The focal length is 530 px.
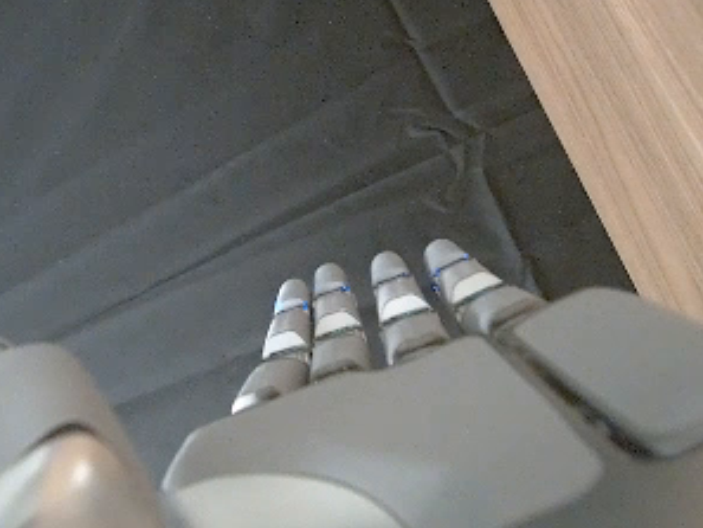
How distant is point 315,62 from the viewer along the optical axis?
1.897ft

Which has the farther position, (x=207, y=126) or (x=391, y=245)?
(x=207, y=126)

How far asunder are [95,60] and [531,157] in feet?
1.727

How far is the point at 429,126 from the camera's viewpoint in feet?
1.791

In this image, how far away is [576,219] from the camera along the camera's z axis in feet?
1.677

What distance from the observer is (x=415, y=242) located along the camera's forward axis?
1.722ft

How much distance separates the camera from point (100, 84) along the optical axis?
61.9cm

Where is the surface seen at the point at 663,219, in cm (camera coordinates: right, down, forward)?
(21.4, -3.1, 41.5)

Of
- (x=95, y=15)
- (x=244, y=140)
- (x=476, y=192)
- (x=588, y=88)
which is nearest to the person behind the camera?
(x=588, y=88)

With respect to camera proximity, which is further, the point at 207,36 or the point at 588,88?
the point at 207,36

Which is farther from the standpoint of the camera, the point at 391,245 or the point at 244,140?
the point at 244,140

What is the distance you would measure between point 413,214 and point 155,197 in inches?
11.39

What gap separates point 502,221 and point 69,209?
0.485 m

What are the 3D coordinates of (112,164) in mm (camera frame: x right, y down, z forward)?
(-291, -111, 594)

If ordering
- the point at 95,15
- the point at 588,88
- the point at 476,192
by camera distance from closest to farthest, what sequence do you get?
1. the point at 588,88
2. the point at 476,192
3. the point at 95,15

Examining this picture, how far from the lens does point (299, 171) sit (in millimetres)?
556

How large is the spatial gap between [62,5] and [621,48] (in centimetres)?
66.2

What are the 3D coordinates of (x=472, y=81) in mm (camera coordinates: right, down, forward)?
(115, -168, 548)

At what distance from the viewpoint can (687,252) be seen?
404 millimetres

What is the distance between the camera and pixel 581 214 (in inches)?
20.15

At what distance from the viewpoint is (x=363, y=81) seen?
565 millimetres

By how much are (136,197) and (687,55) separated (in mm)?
506

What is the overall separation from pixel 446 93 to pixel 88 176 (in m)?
0.420
